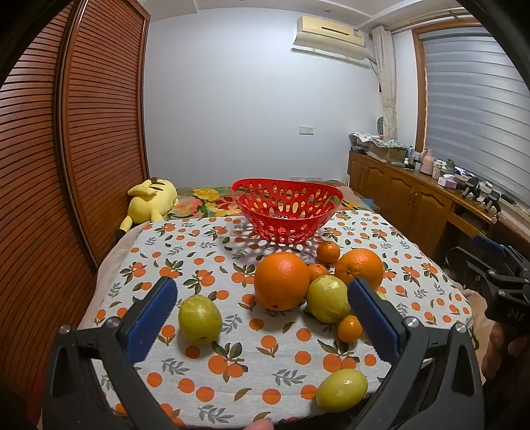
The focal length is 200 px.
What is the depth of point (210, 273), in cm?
34.5
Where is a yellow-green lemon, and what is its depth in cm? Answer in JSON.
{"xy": [327, 299], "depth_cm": 23.6}
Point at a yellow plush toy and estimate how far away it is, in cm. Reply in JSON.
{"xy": [151, 200], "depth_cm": 92.6}
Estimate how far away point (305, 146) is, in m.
2.21
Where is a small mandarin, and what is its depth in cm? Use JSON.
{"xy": [328, 251], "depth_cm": 35.9}
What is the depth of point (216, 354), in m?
0.21
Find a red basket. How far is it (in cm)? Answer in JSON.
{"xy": [287, 212], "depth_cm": 54.3}
